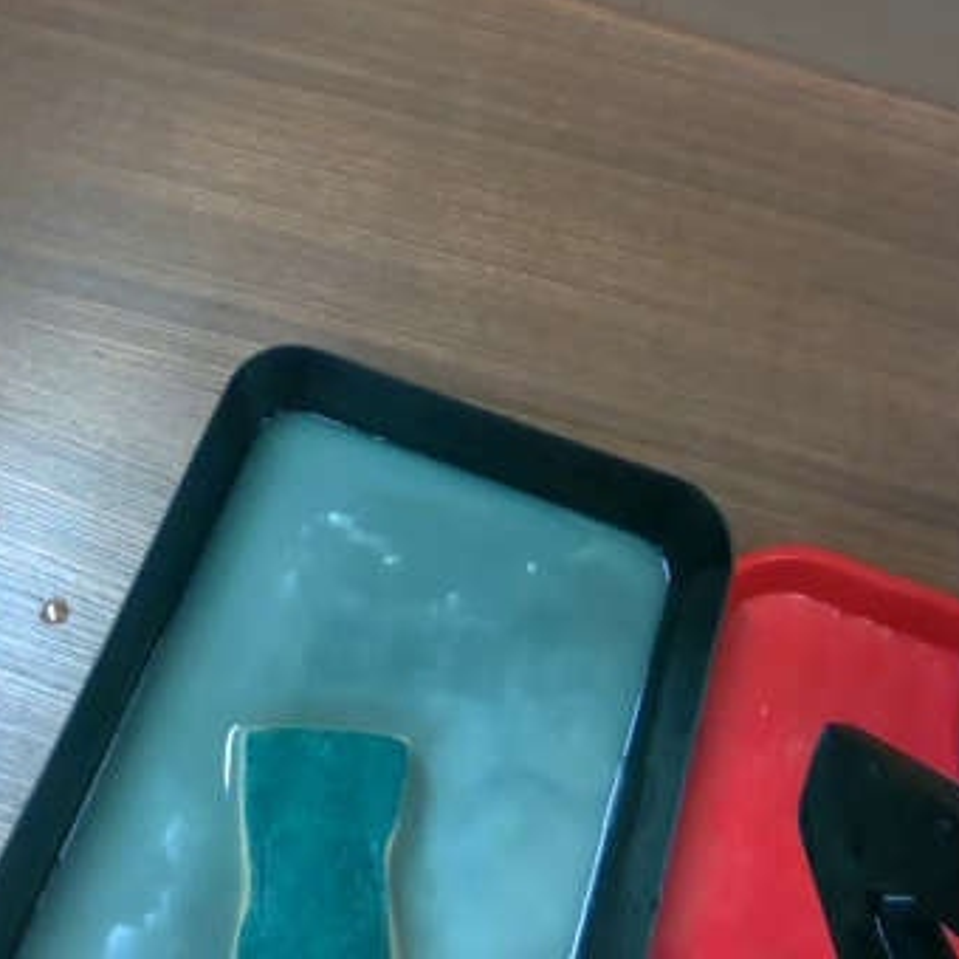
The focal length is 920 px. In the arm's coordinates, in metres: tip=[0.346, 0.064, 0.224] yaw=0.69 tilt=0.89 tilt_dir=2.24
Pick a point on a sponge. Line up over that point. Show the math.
Sponge: pixel (325, 777)
Going straight down, the gripper lands at: (320, 841)
Offset right in the image ≈ 0.002 m
Offset up in the image ≈ 0.019 m
Image right, in the arm's axes = (cos(yaw), sin(yaw)) = (cos(0.69), sin(0.69)) = (0.771, 0.637)
Image up, in the arm's axes = (-sin(yaw), cos(yaw)) = (-0.637, 0.771)
Move = offset right × image right + offset up × image up = 0.002 × (0.771, 0.637) + 0.019 × (-0.637, 0.771) = (-0.011, 0.016) m
New position = tip + move = (0.346, 0.064) + (-0.011, 0.016) = (0.335, 0.080) m
Distance to move = √((-0.011)² + 0.016²) = 0.019 m
Lined up before moving (within 0.02 m)? 0.019 < 0.02, so yes
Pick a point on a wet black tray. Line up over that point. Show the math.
Wet black tray: pixel (294, 379)
Going straight down, the gripper lands at: (320, 841)
Offset right in the image ≈ -0.014 m
Offset up in the image ≈ 0.165 m
Image right, in the arm's axes = (cos(yaw), sin(yaw)) = (cos(0.69), sin(0.69)) = (0.771, 0.637)
Image up, in the arm's axes = (-sin(yaw), cos(yaw)) = (-0.637, 0.771)
Move = offset right × image right + offset up × image up = -0.014 × (0.771, 0.637) + 0.165 × (-0.637, 0.771) = (-0.116, 0.118) m
New position = tip + move = (0.346, 0.064) + (-0.116, 0.118) = (0.230, 0.182) m
Distance to move = √((-0.116)² + 0.118²) = 0.165 m
Lined up before moving (within 0.02 m)? 0.165 ≥ 0.02, so no
